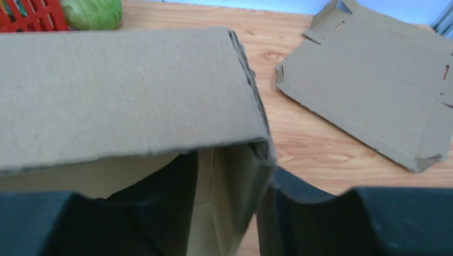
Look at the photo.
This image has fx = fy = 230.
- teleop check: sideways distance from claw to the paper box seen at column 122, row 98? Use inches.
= left 1.2
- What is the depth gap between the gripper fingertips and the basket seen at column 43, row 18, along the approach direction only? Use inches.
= 8.0
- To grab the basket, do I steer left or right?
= left
